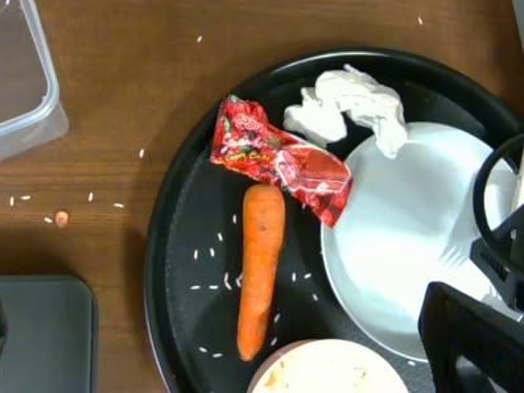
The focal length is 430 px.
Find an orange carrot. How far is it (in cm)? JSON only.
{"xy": [260, 264], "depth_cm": 31.4}
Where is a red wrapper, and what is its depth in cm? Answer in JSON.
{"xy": [275, 156], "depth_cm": 32.9}
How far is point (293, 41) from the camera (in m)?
0.376
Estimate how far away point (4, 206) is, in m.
0.321
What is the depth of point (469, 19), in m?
0.406
